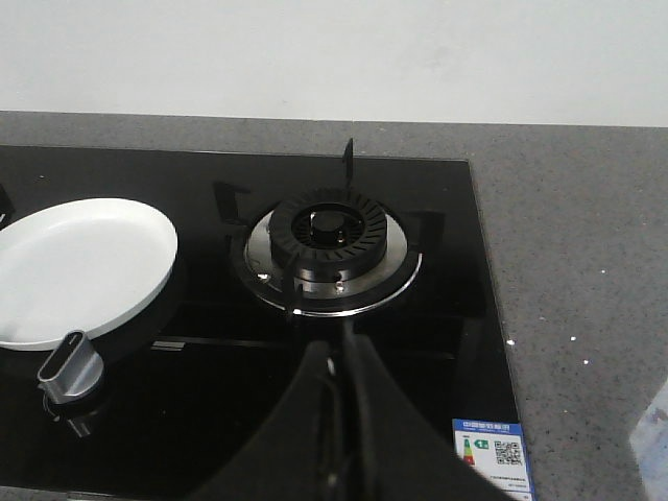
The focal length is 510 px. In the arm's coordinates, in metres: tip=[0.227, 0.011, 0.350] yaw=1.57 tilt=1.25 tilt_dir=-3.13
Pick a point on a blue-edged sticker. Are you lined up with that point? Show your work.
Blue-edged sticker: pixel (486, 451)
Spot straight below the gripper: below the image
Gap right in the image ≈ 0.086 m
Gap up in the image ≈ 0.106 m
Image right, in the arm's axes = (cos(yaw), sin(yaw)) = (cos(1.57), sin(1.57)) = (0.001, 1.000)
Image up, in the arm's axes = (-sin(yaw), cos(yaw)) = (-1.000, 0.001)
Move = gap right * image right + gap up * image up = 0.086 * (0.001, 1.000) + 0.106 * (-1.000, 0.001) = (-0.106, 0.086) m
Target = tip + move = (0.227, 0.011) + (-0.106, 0.086) = (0.121, 0.097) m
Length of the move = sqrt((-0.106)^2 + 0.086^2) = 0.136 m
Lined up (within 0.02 m)? 0.136 >= 0.02, so no
